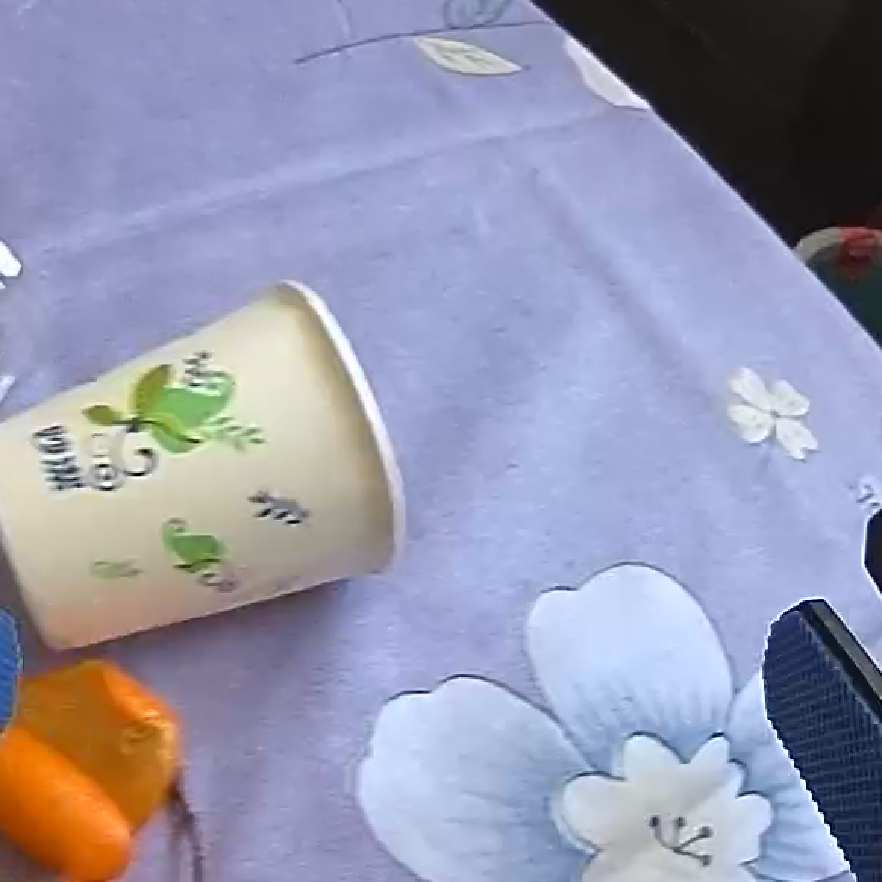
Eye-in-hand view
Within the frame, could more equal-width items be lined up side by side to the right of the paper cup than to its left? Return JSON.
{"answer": "yes"}

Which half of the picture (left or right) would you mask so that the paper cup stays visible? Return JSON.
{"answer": "right"}

